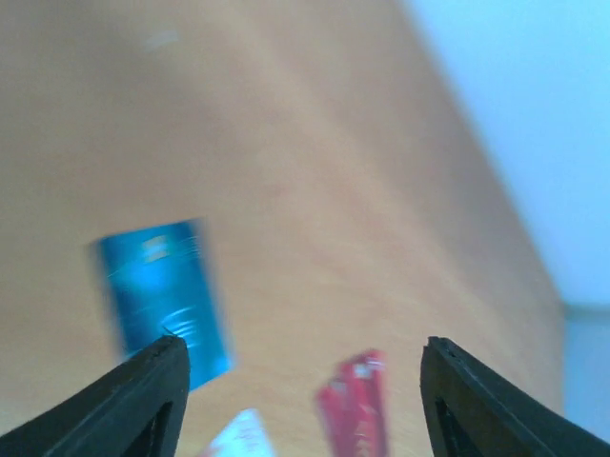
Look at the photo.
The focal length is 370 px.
Can you estimate how far the surface at <257, 29> is from the surface at <516, 396>? Tell me briefly.

Somewhere around 10 inches.

Work out how far the surface at <556, 124> is from the camera's viewpoint. Tell me briefly.

20 inches.

What's the range from the camera to the surface at <453, 72>? Tell me briefly.

Roughly 19 inches.

Using depth, how far is the surface at <178, 48> from the surface at <453, 72>? Tell me briefly.

Around 16 inches.

I need the actual distance from the surface at <556, 124> to the surface at <272, 163>, not the on-screen one. Tell me briefly.

18 inches

Give me the range from the camera to the surface at <178, 48>. Tell me briefly.

Roughly 8 inches.

What distance separates the surface at <594, 173> from the camera? Tell me briefly.

Approximately 21 inches.

For this image, is the camera closer to the surface at <272, 163> or not, when compared with the surface at <516, 396>?

No.

